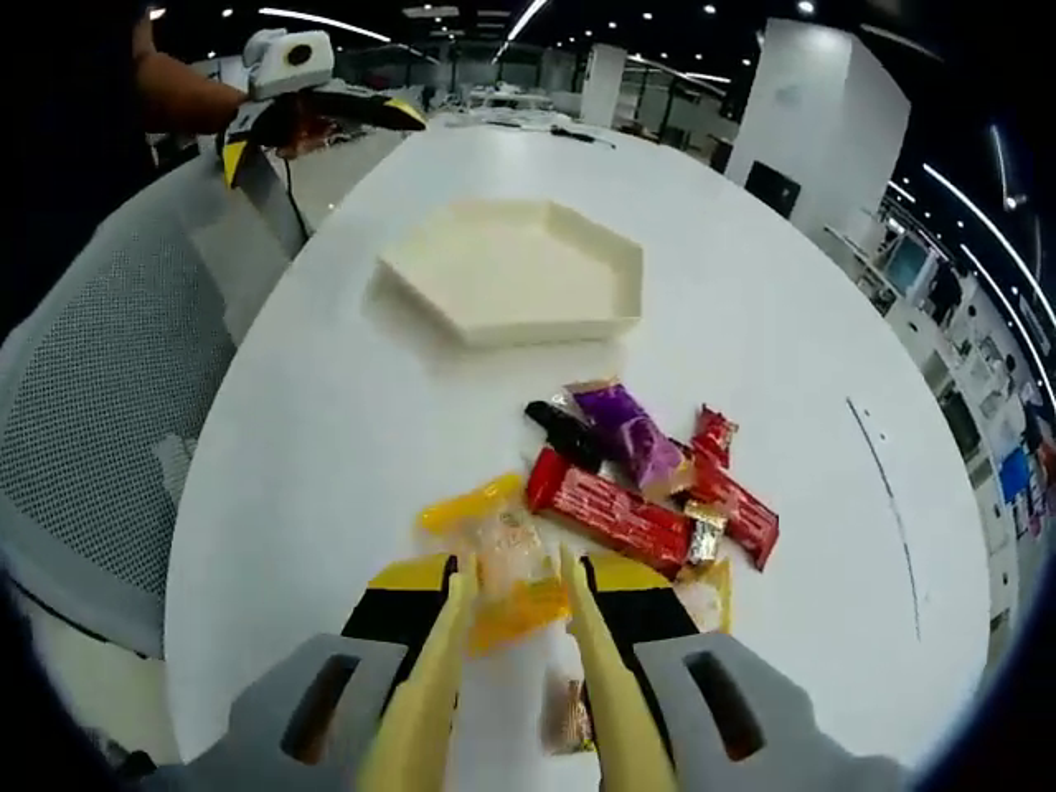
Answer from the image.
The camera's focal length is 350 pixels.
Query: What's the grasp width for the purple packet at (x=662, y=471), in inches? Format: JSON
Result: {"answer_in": 1.0}
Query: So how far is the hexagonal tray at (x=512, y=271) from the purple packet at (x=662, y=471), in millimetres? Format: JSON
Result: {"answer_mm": 202}
